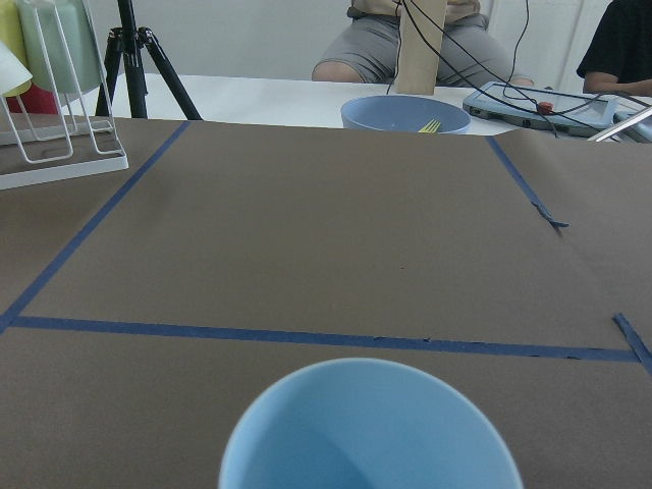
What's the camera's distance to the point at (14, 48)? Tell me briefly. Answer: 17.5 inches, roughly.
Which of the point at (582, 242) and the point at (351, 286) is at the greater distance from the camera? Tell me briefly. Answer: Looks like the point at (582, 242).
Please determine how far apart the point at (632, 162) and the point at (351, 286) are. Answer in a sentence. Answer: It's about 17.0 inches.
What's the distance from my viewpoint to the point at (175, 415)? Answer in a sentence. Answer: I'd estimate 9.7 inches.
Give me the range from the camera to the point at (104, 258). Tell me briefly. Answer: Roughly 14.3 inches.
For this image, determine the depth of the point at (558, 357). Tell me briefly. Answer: Depth: 11.5 inches.
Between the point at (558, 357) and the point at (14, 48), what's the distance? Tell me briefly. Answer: Around 20.9 inches.
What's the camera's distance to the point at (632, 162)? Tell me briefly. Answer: Depth: 22.3 inches.
